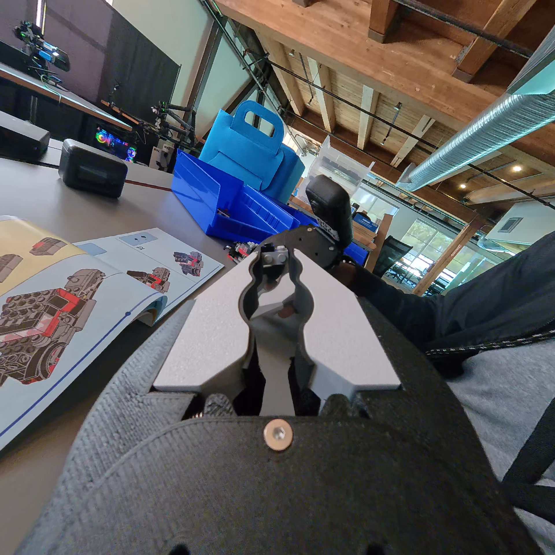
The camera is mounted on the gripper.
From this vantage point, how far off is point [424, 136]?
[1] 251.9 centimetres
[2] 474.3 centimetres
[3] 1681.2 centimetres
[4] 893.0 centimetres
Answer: 2
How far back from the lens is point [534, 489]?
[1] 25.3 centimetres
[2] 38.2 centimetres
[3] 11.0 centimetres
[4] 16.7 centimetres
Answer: 4
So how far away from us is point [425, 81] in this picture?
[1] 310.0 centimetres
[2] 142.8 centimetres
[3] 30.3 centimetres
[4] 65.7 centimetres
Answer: 1
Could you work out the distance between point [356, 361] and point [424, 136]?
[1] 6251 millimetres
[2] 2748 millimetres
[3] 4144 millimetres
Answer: 1
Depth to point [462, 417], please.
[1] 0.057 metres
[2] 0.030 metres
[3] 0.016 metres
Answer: 1
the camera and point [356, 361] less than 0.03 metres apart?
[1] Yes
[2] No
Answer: 2
